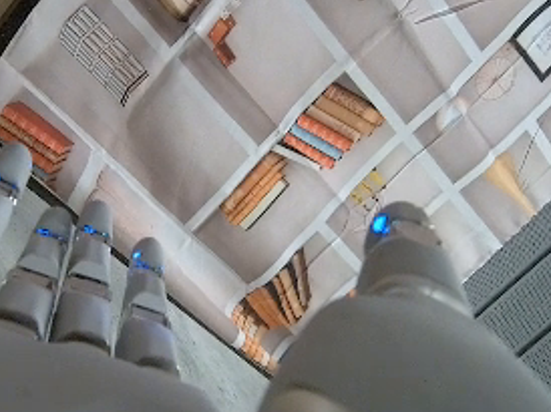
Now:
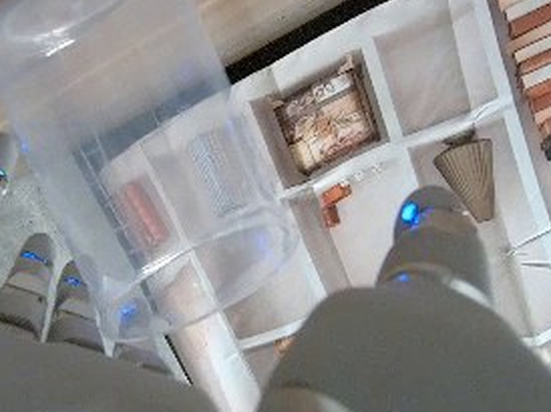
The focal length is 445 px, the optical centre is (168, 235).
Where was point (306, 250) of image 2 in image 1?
[214, 99]
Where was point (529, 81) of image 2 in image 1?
out of view
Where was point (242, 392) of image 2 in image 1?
[211, 275]
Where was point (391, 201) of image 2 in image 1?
[277, 13]
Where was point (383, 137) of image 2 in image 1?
out of view
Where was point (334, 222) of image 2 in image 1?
[230, 59]
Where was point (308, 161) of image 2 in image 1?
[182, 5]
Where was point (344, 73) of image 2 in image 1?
out of view
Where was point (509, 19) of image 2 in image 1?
out of view
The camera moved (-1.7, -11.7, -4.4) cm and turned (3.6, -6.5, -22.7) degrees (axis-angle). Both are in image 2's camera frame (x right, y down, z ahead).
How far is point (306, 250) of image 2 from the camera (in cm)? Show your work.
Match in image 1: (214, 99)
Lens distortion: small, but non-square pixels can throw off triangulation
Depth ≈ 73.5 cm
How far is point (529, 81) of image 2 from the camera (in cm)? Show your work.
Match in image 1: out of view, so can't triangulate
Depth ≈ 62.5 cm
